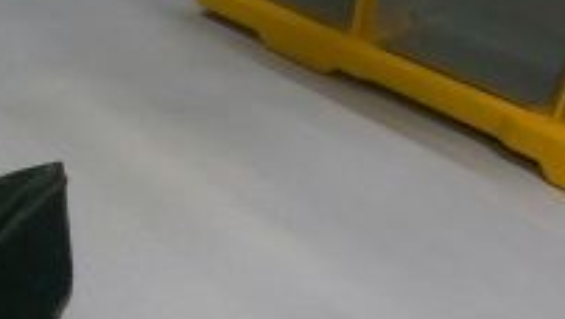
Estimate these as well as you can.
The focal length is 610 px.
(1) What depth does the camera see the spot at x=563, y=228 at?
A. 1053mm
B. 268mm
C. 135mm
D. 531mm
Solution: B
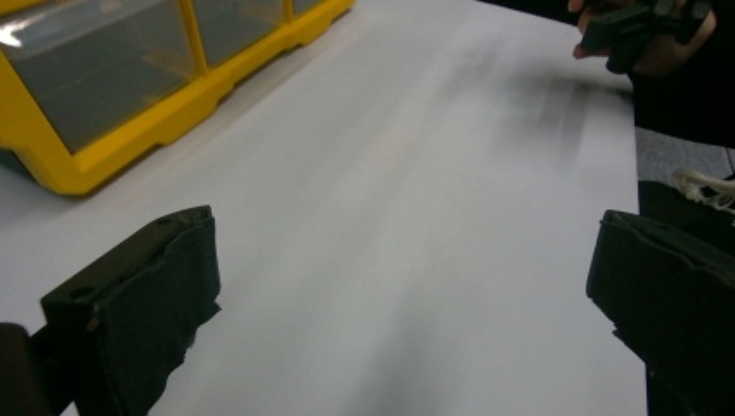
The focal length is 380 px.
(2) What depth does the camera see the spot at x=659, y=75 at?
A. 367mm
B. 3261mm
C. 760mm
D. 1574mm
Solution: A
